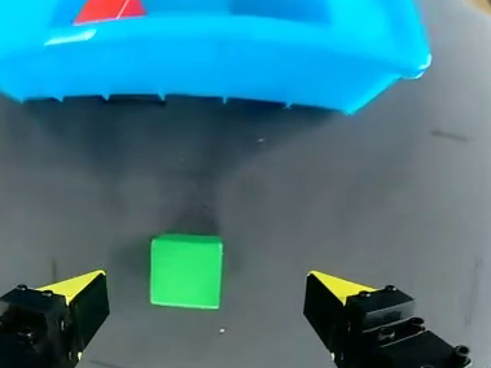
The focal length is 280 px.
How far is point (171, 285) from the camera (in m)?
0.110
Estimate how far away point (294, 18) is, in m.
0.148
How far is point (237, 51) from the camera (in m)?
0.093
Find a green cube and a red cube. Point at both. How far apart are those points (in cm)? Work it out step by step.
Green cube: pixel (187, 272), depth ~ 11.1 cm
Red cube: pixel (110, 7), depth ~ 12.2 cm
Difference in the image plane ~ 14.3 cm
Depth difference = 12.2 - 11.1 = 1.1 cm
Total distance = sqrt(difference in the image plane**2 + depth difference**2) = sqrt(14.3**2 + 1.1**2) = 14.3 cm
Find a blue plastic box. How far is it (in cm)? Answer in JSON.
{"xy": [192, 61], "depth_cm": 10.4}
